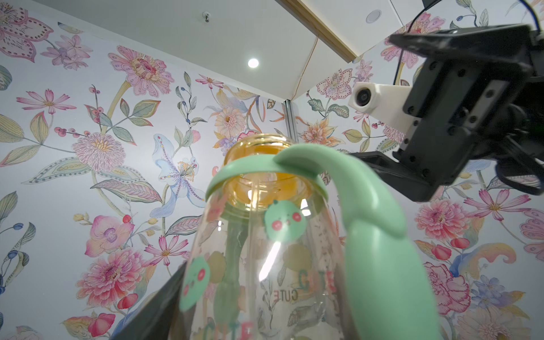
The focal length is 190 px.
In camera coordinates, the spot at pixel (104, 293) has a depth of 432 mm.
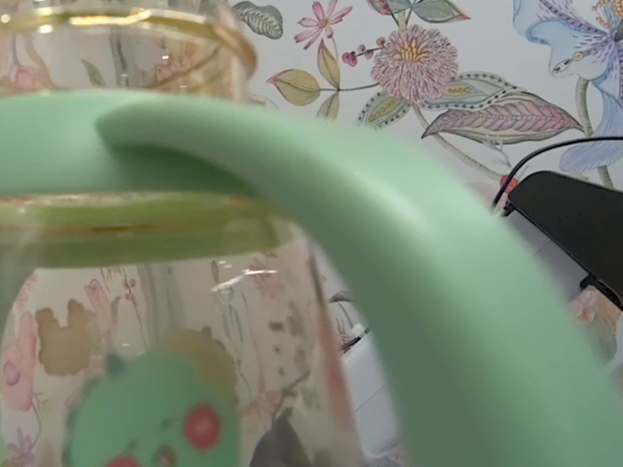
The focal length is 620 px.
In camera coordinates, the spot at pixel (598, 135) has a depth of 777 mm.
